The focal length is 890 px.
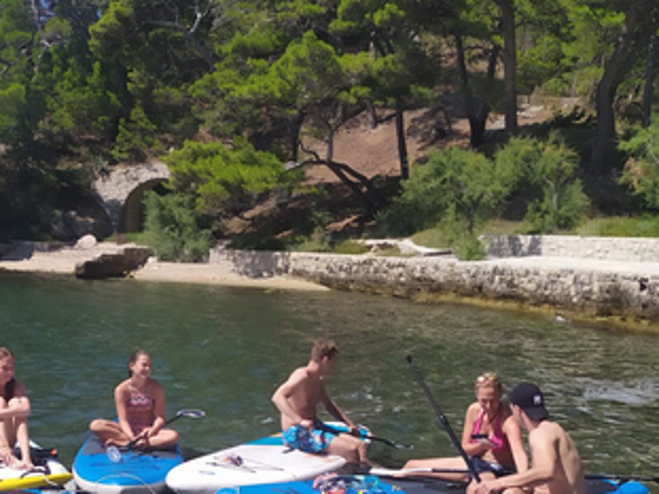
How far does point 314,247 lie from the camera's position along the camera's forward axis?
128 ft

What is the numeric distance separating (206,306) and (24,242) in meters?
22.2

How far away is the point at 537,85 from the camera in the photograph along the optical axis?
43.0 metres

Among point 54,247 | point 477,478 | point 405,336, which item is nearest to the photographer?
point 477,478

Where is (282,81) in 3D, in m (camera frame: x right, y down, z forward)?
(-2.01, -6.56, 36.66)

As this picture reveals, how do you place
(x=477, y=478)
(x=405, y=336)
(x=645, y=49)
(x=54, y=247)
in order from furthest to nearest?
(x=54, y=247) → (x=645, y=49) → (x=405, y=336) → (x=477, y=478)

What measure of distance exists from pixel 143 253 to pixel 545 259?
1735 cm

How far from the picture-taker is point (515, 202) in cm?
3669

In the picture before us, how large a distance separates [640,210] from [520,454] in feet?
94.6

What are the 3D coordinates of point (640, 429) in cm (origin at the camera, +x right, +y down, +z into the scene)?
(426, 259, 1330)

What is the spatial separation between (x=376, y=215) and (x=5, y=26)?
2644cm

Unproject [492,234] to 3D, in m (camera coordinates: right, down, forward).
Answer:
(5.72, -0.37, 34.27)

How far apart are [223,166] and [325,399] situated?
27.8m

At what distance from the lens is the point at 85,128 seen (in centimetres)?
4929

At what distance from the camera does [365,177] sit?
150ft

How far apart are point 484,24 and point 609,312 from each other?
13.9 m

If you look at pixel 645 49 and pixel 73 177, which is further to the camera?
pixel 73 177

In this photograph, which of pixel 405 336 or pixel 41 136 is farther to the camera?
pixel 41 136

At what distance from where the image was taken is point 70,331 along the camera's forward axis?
20966mm

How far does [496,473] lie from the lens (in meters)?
8.52

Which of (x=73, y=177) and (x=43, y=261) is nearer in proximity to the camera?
(x=43, y=261)

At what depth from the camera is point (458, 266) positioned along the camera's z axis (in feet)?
101

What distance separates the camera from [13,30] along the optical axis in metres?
51.7
